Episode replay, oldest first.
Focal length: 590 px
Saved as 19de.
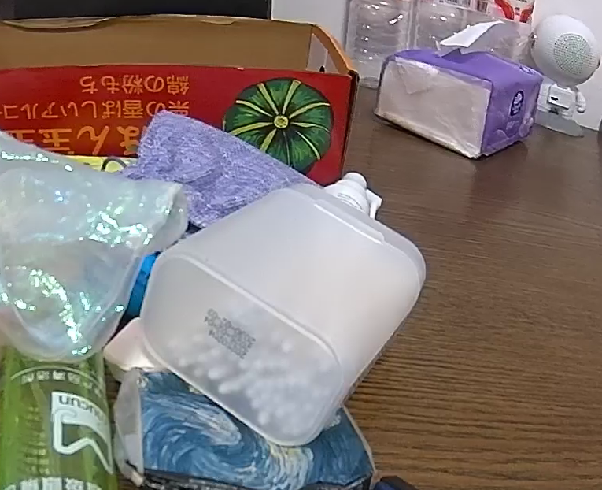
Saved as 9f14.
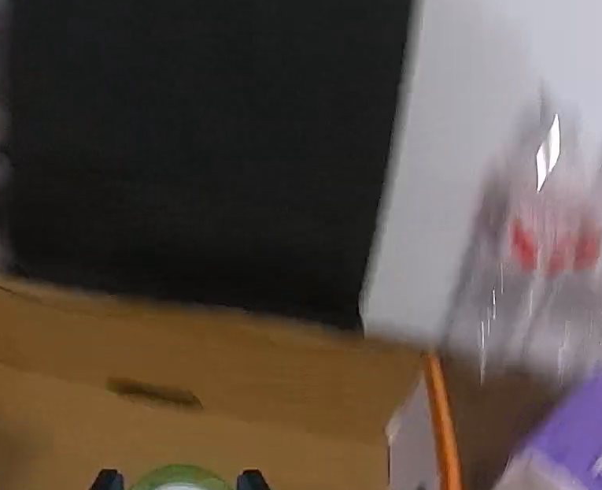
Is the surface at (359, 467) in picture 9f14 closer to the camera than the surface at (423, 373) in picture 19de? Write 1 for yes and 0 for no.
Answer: 0
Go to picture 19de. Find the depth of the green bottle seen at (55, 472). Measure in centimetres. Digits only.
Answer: 10.3
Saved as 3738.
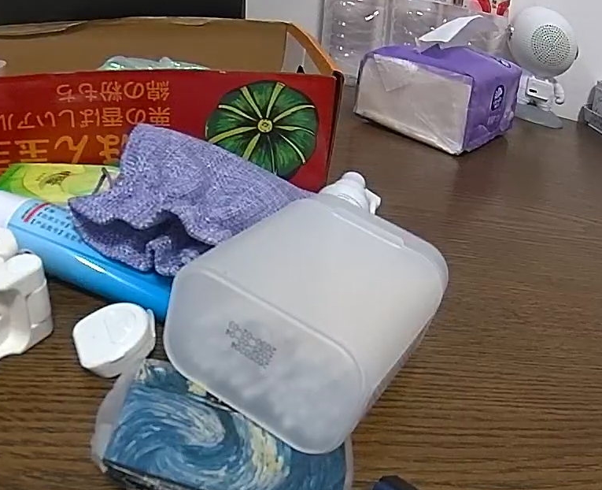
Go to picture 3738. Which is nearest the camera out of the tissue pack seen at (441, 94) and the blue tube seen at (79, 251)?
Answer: blue tube
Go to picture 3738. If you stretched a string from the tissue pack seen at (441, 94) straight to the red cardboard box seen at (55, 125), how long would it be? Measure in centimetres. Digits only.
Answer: 28.5
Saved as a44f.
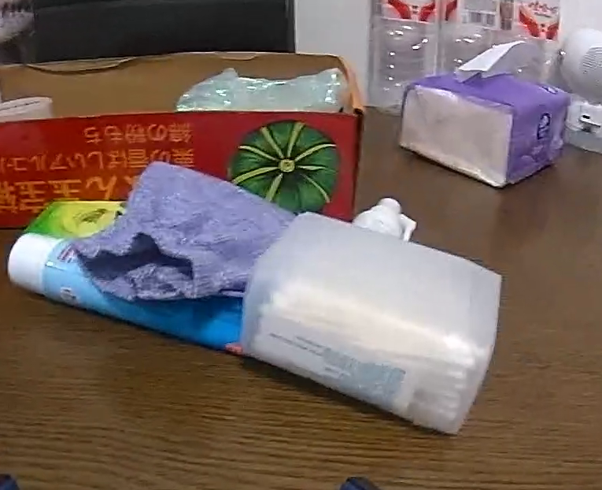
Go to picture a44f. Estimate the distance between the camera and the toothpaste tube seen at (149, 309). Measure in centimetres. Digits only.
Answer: 23.3
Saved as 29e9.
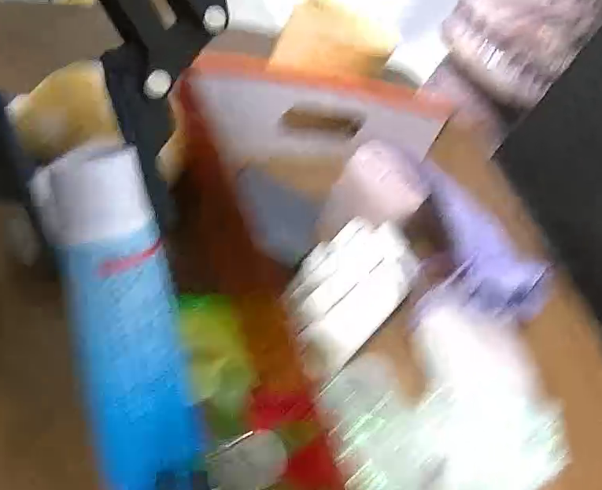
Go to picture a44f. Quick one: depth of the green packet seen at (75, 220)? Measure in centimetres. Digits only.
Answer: 29.4
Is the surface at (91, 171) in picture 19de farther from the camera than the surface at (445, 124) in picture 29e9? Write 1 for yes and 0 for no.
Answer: 0
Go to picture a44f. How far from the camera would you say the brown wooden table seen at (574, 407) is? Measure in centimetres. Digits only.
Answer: 21.5
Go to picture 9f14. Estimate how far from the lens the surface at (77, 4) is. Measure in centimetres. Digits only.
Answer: 31.5
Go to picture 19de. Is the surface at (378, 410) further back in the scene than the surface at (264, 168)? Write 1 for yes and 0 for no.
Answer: 0
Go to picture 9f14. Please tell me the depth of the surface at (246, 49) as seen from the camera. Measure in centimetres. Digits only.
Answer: 31.6
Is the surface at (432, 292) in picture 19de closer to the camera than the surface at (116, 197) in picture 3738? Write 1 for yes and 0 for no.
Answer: 0
